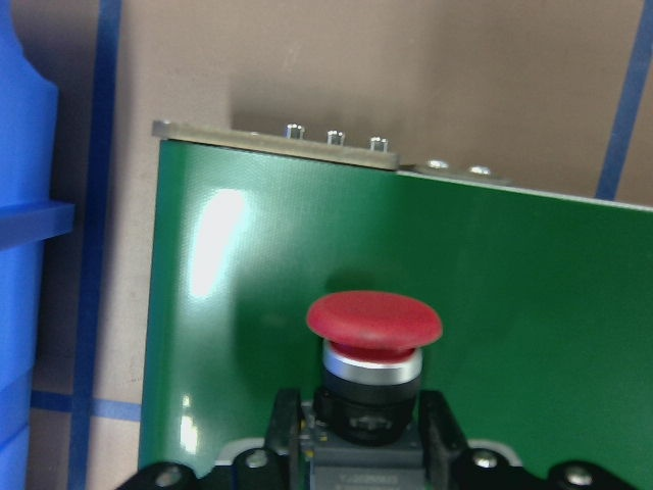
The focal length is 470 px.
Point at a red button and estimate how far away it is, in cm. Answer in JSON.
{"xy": [370, 326], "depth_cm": 14.0}
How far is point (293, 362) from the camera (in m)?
0.168
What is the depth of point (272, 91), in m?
0.217
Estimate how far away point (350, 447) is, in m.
0.137
